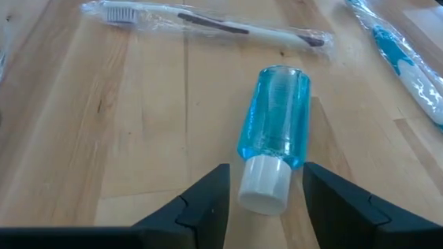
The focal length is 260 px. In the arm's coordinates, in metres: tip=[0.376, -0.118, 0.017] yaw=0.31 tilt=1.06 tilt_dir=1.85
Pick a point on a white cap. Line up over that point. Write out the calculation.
White cap: pixel (263, 187)
Where the gripper would land: (268, 175)
Offset right in the picture ≈ -0.003 m
Offset up in the picture ≈ -0.005 m
Picture right, in the arm's axes = (cos(yaw), sin(yaw)) = (cos(0.31), sin(0.31)) = (0.952, 0.305)
Picture up, in the arm's axes = (-sin(yaw), cos(yaw)) = (-0.305, 0.952)
Move = offset right · picture right + offset up · picture up = -0.003 · (0.952, 0.305) + (-0.005) · (-0.305, 0.952) = (-0.001, -0.006) m
Target = tip + move = (0.376, -0.118) + (-0.001, -0.006) = (0.375, -0.124) m
Distance to move = √((-0.001)² + (-0.006)²) = 0.006 m
Lined up already (within 0.02 m)? 0.006 < 0.02, so yes
